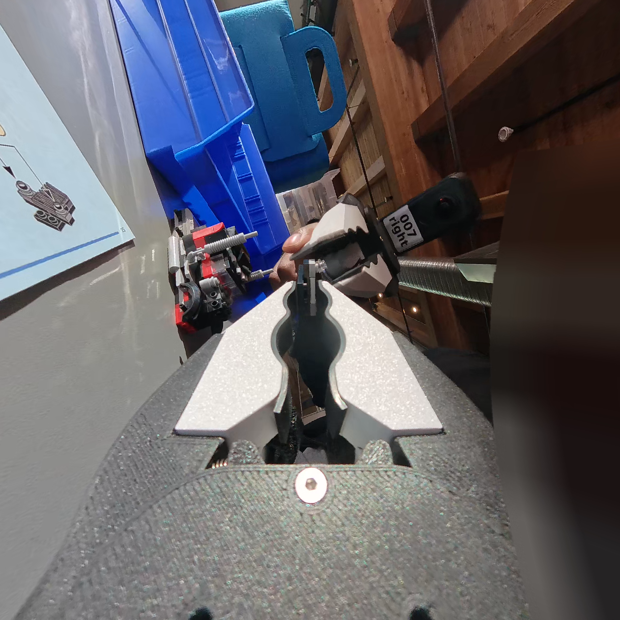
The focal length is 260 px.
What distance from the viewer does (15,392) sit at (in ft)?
0.23

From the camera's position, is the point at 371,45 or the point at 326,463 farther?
the point at 371,45

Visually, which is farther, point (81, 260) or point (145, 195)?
point (145, 195)

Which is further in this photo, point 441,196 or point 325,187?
point 325,187

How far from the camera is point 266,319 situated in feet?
0.33

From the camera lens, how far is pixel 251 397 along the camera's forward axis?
2.83 inches

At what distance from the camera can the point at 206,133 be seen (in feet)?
0.71

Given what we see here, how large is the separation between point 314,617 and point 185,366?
0.07 metres

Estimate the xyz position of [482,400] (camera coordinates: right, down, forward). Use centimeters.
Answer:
(20.6, 10.8, 31.1)

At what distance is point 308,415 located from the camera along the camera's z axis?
1.98 meters

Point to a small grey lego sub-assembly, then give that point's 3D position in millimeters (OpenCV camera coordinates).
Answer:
(310,292), at (0, -9, 136)

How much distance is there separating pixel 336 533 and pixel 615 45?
10.352ft

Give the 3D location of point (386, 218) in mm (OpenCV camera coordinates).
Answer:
(80, -95, 270)

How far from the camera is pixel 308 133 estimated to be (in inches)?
22.37

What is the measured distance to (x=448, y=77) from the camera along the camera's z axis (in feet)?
9.99

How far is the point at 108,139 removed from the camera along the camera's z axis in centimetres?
17.2

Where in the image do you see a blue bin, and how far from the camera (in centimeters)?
[201, 100], 22.3 centimeters

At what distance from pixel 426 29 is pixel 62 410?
4878 mm

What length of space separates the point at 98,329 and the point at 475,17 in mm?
4078
